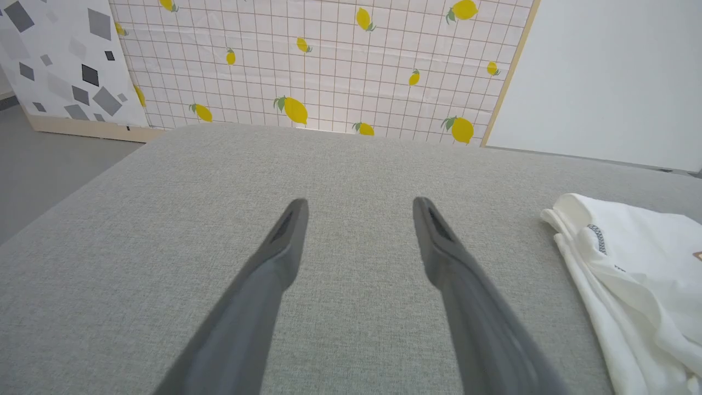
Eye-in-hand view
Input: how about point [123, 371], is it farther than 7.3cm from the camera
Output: Yep.
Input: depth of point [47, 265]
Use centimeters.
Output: 20.9cm.
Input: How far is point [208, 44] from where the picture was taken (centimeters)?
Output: 85.2cm.
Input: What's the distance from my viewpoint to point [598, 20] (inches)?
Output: 34.4in.
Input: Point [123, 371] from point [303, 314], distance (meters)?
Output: 0.114m.
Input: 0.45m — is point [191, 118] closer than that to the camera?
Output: Nope.
